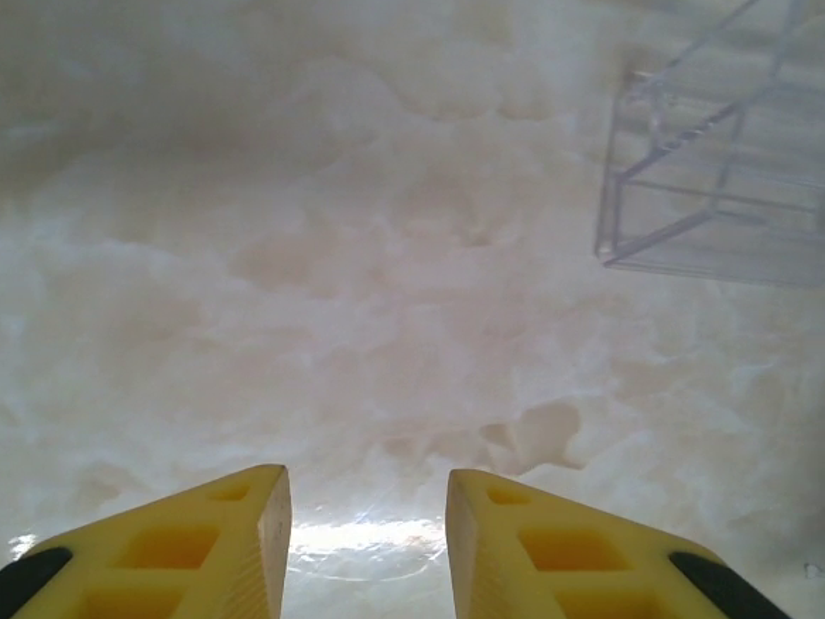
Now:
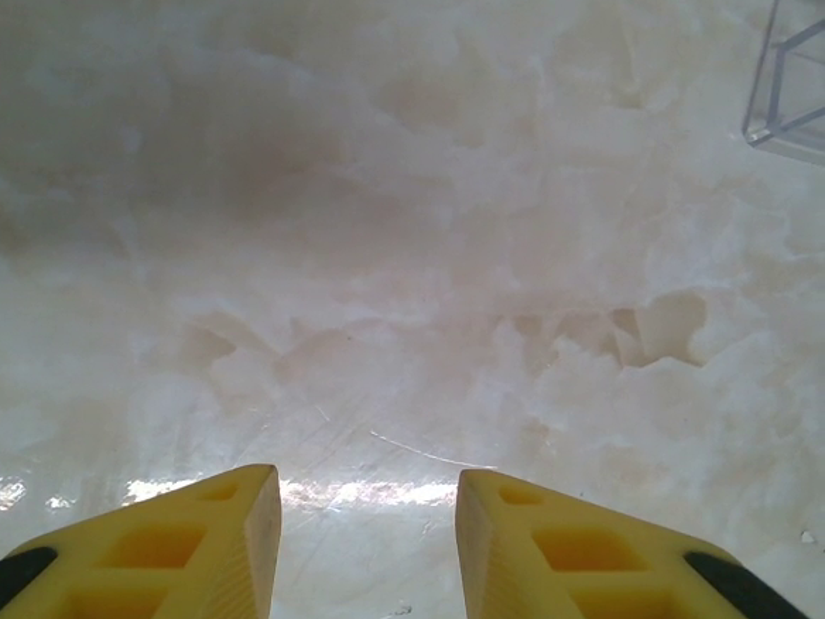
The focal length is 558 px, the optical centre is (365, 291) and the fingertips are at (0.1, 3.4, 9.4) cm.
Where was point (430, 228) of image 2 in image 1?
[292, 373]
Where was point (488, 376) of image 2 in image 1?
[362, 498]
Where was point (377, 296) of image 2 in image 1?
[249, 436]
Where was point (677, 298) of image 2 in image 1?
[548, 409]
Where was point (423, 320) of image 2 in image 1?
[293, 453]
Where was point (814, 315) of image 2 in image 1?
[694, 411]
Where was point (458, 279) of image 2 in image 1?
[324, 414]
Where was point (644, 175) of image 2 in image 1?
[500, 303]
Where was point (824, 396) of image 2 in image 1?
[716, 485]
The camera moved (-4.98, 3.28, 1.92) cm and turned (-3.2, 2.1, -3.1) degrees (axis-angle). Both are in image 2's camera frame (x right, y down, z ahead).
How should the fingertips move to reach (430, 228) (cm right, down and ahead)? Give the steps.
Match in image 1: (292, 373)
Lens distortion: small
Without the rotation = (292, 373) rotated by (3.2, -2.1, 3.1) degrees = (268, 337)
Parallax in x = 268 - 430 = -162 px
Pixels from centre = 268 - 365 = -97 px
Depth = (focal length · move right - pixels from centre · move ahead) / parallax = (558 · (-4.98) - (-97) · 1.92) / (-162) = (-2778.84 - (-186.24)) / (-162) = -2592.6 / (-162) = 16.0 cm
Right of the camera = (x - centre x) · depth / focal length = (430 - 365) · 16.0 / 558 = 1.9 cm
Down from the camera = (y - centre y) · depth / focal length = (228 - 291) · 16.0 / 558 = -1.8 cm
From the fingertips = (right, down, depth) - fingertips = (1.9, -1.8, 16.0) - (0.1, 3.4, 9.4) = (1.8, -5.2, 6.6) cm
Between the fingers? no
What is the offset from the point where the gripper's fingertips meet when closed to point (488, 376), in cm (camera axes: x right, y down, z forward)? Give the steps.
Match in image 1: (362, 498)
Lens distortion: small
Without the rotation = (362, 498) rotated by (3.2, -2.1, 3.1) degrees = (332, 462)
Parallax in x = 332 - 488 = -156 px
Pixels from centre = 332 - 365 = -33 px
Depth = (focal length · move right - pixels from centre · move ahead) / parallax = (558 · (-4.98) - (-33) · 1.92) / (-156) = (-2778.84 - (-63.36)) / (-156) = -2715.48 / (-156) = 17.4 cm
Right of the camera = (x - centre x) · depth / focal length = (488 - 365) · 17.4 / 558 = 3.8 cm
Down from the camera = (y - centre y) · depth / focal length = (376 - 291) · 17.4 / 558 = 2.7 cm
From the fingertips = (right, down, depth) - fingertips = (3.8, 2.7, 17.4) - (0.1, 3.4, 9.4) = (3.7, -0.7, 8.0) cm
Between the fingers? no
